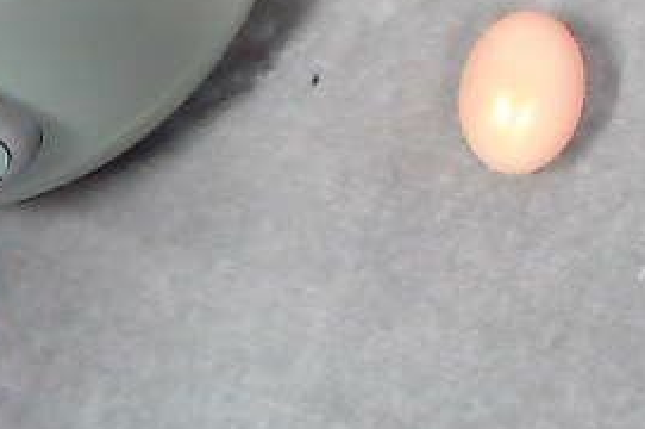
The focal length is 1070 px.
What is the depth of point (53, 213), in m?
0.43
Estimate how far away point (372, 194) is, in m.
0.40
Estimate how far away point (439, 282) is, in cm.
37.4
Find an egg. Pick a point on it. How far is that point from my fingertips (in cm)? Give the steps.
Where the fingertips would meet: pixel (382, 263), depth ~ 13.4 cm
Egg: pixel (524, 70), depth ~ 36.1 cm
Ahead = object depth - fingertip depth = 36.1 - 13.4 = 22.7 cm
Right of the fingertips ~ 4.8 cm
Down from the fingertips ~ -2.1 cm
Straight-line distance = sqrt(ahead**2 + right**2 + down**2) = sqrt(22.7**2 + 4.8**2 + (-2.1)**2) = 23.3 cm
